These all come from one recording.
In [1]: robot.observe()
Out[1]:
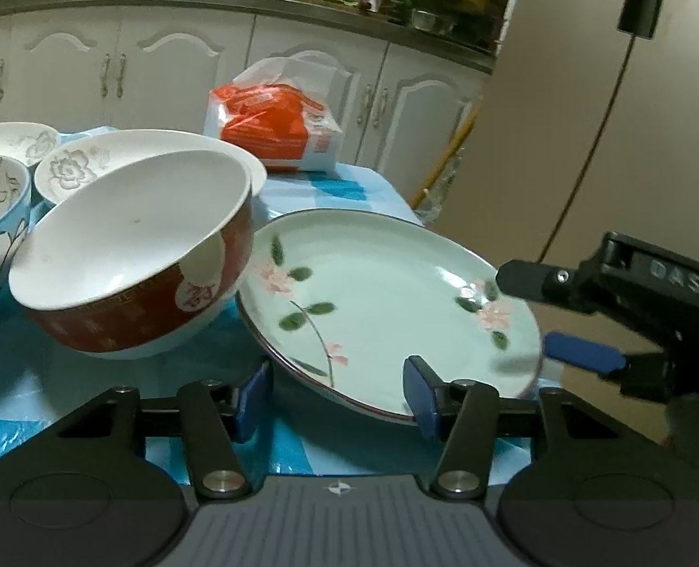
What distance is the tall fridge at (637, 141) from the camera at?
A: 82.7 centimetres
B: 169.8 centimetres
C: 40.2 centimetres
C
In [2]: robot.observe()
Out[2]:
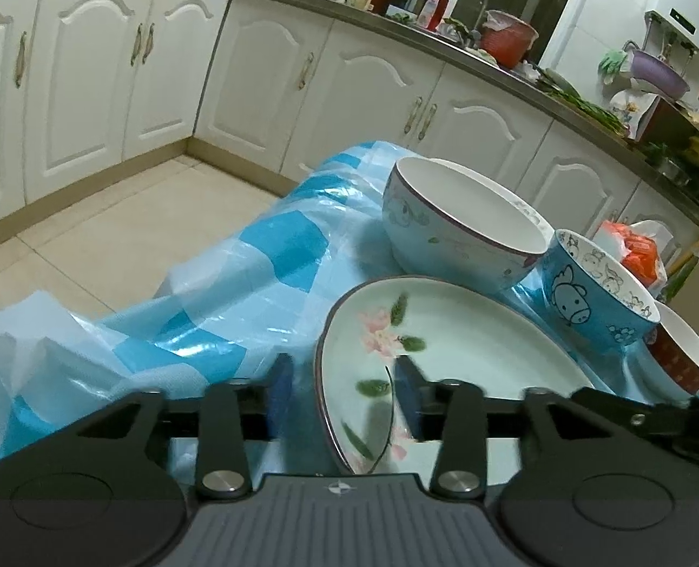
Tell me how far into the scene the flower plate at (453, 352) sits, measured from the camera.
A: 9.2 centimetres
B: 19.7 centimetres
B
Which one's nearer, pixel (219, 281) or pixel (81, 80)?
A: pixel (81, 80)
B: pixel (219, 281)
B
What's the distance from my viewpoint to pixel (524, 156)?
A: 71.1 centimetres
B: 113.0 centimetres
B
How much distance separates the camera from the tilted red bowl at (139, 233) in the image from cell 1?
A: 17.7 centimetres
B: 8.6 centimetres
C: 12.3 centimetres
A
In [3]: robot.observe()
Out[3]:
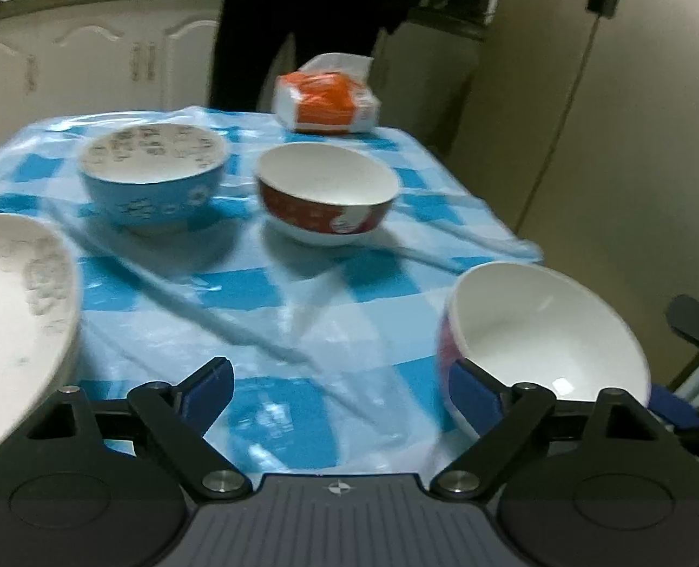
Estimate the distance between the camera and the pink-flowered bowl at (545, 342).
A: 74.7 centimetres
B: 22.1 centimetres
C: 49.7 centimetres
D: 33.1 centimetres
B
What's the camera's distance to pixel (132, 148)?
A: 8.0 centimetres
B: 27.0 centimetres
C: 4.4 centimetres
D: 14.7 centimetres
B
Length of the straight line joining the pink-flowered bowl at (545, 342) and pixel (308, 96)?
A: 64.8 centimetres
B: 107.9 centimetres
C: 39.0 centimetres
C
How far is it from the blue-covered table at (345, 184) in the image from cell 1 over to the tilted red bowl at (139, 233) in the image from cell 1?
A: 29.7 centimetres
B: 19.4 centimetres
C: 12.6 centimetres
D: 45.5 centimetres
B
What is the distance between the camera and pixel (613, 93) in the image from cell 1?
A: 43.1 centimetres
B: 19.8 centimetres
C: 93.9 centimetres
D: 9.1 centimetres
A
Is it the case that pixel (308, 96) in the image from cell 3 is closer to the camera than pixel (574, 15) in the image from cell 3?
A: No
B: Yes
B
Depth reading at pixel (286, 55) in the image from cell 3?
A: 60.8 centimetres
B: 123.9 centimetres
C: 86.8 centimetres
C
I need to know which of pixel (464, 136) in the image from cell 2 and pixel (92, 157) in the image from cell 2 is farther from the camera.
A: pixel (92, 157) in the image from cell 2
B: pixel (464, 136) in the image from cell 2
B
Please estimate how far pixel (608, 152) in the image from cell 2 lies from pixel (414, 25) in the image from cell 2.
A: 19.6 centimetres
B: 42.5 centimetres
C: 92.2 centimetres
C
